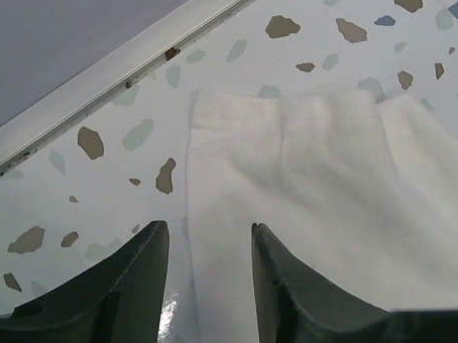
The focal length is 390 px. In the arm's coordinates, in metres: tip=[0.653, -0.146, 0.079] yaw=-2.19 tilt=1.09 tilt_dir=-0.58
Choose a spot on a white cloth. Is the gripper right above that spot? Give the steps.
White cloth: at (379, 200)
Where the gripper would land: (220, 240)
Offset right in the image: about 0.085 m
Offset up in the image: about 0.021 m
Image right, in the arm's axes = (cos(yaw), sin(yaw)) = (cos(-2.19), sin(-2.19)) = (-0.580, -0.814)
Image up, in the arm's axes = (-sin(yaw), cos(yaw)) = (0.814, -0.580)
Move = offset right * image right + offset up * image up = 0.085 * (-0.580, -0.814) + 0.021 * (0.814, -0.580) = (-0.032, -0.081) m
New position = tip + move = (0.653, -0.146) + (-0.032, -0.081) = (0.621, -0.227) m
Distance to move = sqrt((-0.032)^2 + (-0.081)^2) = 0.087 m
Lined up (within 0.02 m)? 0.087 >= 0.02, so no
